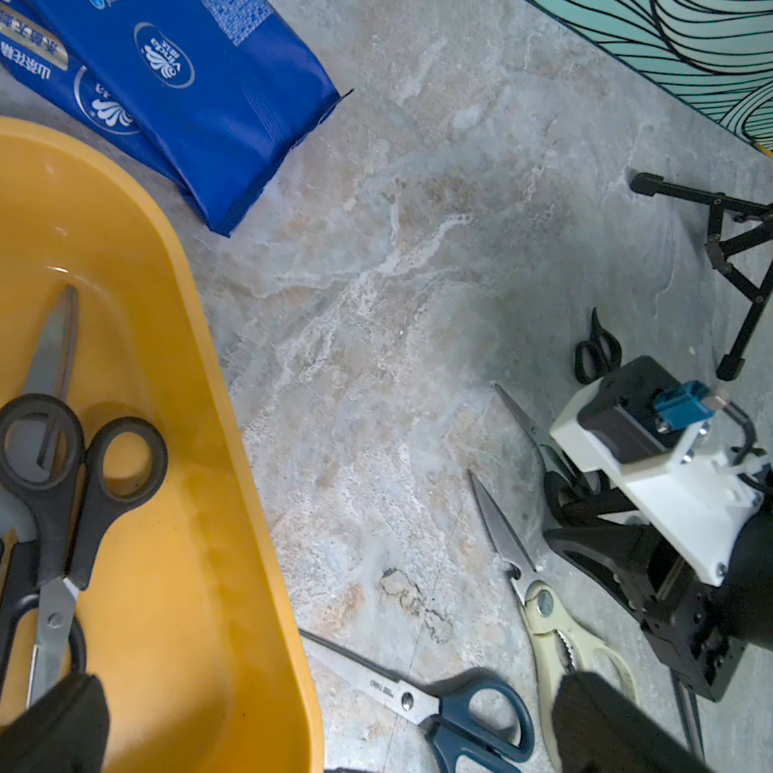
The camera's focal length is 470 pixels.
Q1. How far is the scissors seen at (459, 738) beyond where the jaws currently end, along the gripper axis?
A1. 0.093 meters

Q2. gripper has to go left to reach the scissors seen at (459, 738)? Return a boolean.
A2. false

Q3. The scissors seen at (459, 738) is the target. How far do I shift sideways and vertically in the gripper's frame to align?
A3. 0.069 meters right, 0.163 meters down

